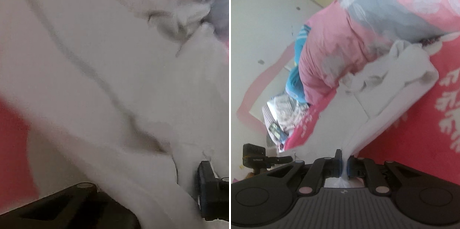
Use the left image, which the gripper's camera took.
(1) For the log: distance between the white garment at (112, 80) and the spot at (5, 204)?
[A] 6 inches
[B] 8 inches
Solution: [A]
(2) Calculate the distance from the spot at (117, 64) to the spot at (38, 90).
[A] 7 inches
[B] 4 inches
Solution: [B]
(3) From this vantage point, how far off is the spot at (107, 36)?
[A] 3 inches
[B] 11 inches
[C] 6 inches
[D] 2 inches
Solution: [B]
(4) i need the depth for the white garment at (112, 80)
[A] 18 inches
[B] 5 inches
[C] 10 inches
[D] 3 inches
Solution: [C]
(5) what is distance of the spot at (208, 4) to the camera
[A] 32 inches
[B] 11 inches
[C] 19 inches
[D] 7 inches
Solution: [C]
